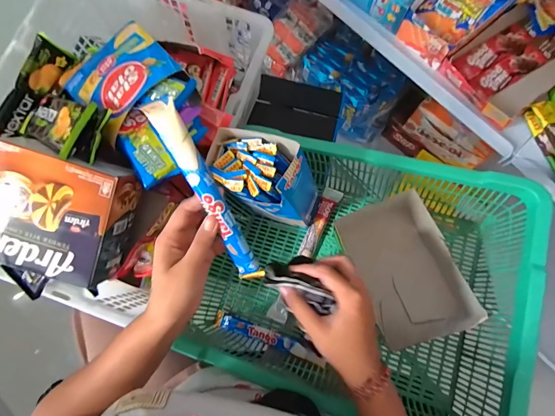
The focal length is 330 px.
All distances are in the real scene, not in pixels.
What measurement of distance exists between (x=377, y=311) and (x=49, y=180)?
18.10 inches

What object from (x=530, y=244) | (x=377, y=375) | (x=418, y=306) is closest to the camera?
(x=377, y=375)

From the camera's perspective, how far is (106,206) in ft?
1.174

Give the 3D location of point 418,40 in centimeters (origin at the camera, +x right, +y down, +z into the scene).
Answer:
(22.9, -27.3, 54.4)

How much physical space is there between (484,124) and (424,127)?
0.748 feet

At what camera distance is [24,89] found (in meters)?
0.475

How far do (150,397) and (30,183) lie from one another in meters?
0.255

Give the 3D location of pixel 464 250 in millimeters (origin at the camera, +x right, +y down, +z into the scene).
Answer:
(291, 65, 519)

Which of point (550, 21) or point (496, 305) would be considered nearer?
point (496, 305)

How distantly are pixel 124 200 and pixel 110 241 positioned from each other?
0.162 feet

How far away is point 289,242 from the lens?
572 mm

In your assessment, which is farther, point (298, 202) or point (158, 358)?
point (298, 202)

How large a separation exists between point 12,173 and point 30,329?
82.3cm

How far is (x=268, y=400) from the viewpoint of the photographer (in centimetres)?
38.9

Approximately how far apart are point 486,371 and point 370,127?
55.6 cm

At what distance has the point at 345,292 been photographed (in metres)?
0.340

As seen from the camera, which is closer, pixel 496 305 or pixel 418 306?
pixel 496 305

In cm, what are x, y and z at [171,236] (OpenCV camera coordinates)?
(-9.9, 2.7, 31.2)

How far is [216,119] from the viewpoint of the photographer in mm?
445

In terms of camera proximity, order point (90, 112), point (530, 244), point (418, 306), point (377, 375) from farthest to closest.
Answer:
1. point (418, 306)
2. point (530, 244)
3. point (90, 112)
4. point (377, 375)

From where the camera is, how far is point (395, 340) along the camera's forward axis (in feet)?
1.630

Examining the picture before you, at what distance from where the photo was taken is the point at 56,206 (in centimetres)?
35.6

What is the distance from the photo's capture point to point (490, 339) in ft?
1.422
